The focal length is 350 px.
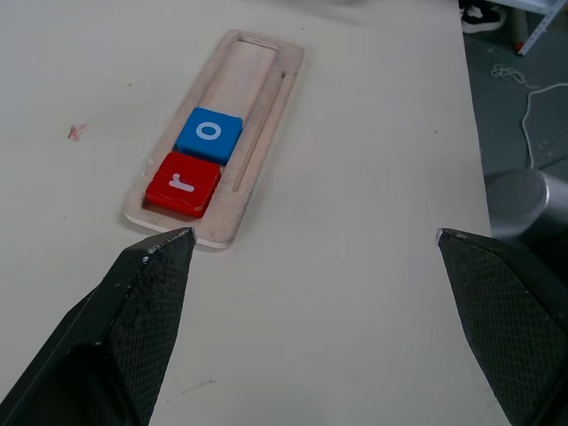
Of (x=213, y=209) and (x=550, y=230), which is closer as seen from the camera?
(x=213, y=209)

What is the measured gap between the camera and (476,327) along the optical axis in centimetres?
8.3

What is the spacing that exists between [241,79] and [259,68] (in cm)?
1.7

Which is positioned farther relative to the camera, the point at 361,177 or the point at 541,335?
the point at 361,177

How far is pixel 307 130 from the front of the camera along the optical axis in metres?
0.221

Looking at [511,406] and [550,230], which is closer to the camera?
[511,406]

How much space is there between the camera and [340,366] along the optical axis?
154mm

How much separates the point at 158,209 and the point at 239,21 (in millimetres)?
169

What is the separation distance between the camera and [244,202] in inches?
7.31

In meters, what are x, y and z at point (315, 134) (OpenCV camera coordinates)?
(0.019, -0.050, 0.220)

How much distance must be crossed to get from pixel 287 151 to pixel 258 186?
1.23 inches

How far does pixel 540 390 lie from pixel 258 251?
0.425 ft

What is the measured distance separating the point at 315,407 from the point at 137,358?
4.08 inches

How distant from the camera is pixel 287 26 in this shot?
0.881 ft

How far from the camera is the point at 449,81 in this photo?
0.265 metres

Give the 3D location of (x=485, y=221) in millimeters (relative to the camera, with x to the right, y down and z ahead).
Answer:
(118, 4, 205)

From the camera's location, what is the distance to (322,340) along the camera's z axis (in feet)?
0.522

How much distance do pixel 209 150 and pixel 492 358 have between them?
16.0cm

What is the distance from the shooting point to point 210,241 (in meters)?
0.171

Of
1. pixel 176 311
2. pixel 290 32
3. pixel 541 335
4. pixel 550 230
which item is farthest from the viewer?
pixel 550 230

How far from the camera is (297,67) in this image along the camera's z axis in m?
0.245

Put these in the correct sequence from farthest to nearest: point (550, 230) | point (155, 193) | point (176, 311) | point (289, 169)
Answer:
point (550, 230) > point (289, 169) > point (155, 193) > point (176, 311)

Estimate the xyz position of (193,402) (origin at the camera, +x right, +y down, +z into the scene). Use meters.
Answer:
(-0.037, 0.075, 0.139)
